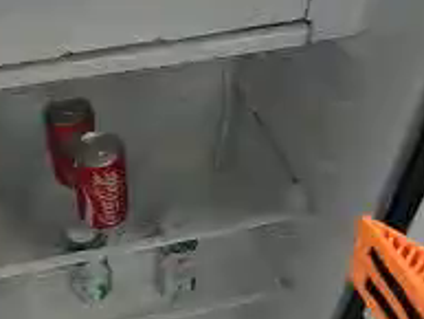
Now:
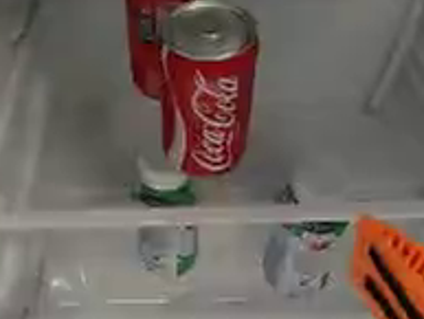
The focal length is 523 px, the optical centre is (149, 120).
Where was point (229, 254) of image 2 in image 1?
[131, 275]
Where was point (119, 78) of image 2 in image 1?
[42, 169]
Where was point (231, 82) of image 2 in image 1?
[113, 175]
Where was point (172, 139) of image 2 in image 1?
[84, 210]
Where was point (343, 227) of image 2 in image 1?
[195, 243]
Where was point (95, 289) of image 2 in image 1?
[46, 318]
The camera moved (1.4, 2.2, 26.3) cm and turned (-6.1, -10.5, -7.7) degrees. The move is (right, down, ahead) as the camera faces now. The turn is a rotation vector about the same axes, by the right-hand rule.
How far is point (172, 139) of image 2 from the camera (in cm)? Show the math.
In image 1: (84, 210)
Lens distortion: small
Without the rotation = (84, 210) rotated by (6.1, 10.5, 7.7) degrees = (173, 150)
Parallax in y = 150 - 139 = 11 px
Pixels from centre = 150 - 120 = 30 px
Depth = (focal length · move down - pixels from centre · move ahead) / parallax = (523 · 2.2 - 30 · 26.3) / 11 = (1150.6 - 789) / 11 = 361.6 / 11 = 32.9 cm
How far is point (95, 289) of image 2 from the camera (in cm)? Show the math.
In image 1: (46, 318)
Lens distortion: small
Without the rotation = (46, 318) rotated by (6.1, 10.5, 7.7) degrees = (124, 245)
Parallax in y = 245 - 289 = -44 px
Pixels from centre = 245 - 120 = 125 px
Depth = (focal length · move down - pixels from centre · move ahead) / parallax = (523 · 2.2 - 125 · 26.3) / (-44) = (1150.6 - 3287.5) / (-44) = -2136.9 / (-44) = 48.6 cm
